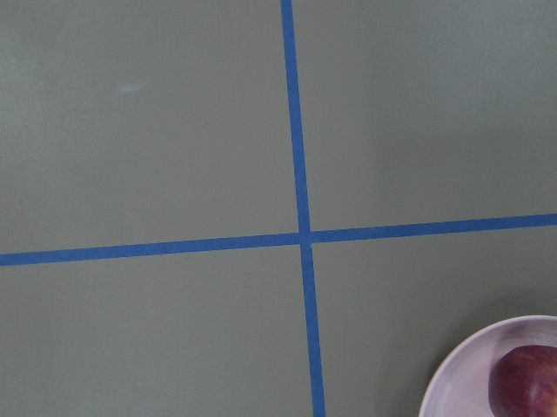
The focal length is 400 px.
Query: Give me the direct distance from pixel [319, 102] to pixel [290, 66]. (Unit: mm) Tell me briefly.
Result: 42 millimetres or so.
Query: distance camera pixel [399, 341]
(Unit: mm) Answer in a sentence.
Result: It's 344 millimetres away.
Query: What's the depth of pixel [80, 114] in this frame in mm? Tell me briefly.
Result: About 357 millimetres.
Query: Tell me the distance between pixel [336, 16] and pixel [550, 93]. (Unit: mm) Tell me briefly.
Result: Just about 206 millimetres.
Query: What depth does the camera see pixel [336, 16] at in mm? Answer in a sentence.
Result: Its depth is about 367 millimetres.
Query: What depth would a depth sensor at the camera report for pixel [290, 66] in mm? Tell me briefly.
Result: Roughly 363 millimetres from the viewpoint.
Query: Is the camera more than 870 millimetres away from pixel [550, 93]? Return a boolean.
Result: false
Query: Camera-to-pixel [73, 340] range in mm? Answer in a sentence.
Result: Its depth is about 341 millimetres.
